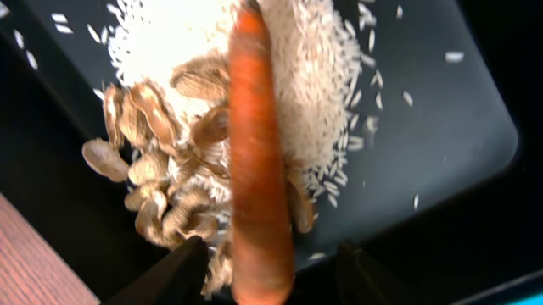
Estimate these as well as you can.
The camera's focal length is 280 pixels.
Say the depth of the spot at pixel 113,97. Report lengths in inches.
Approximately 4.8 in.
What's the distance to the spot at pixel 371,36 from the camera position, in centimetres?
Looks like 10.8 cm.
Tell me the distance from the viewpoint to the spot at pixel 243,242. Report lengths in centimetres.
The spot at pixel 243,242 sits about 10.2 cm away.
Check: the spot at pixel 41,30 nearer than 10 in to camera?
Yes.
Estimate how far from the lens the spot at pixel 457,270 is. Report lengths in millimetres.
About 99 mm from the camera.
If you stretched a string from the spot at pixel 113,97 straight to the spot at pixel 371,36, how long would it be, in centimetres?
About 11.3 cm apart.
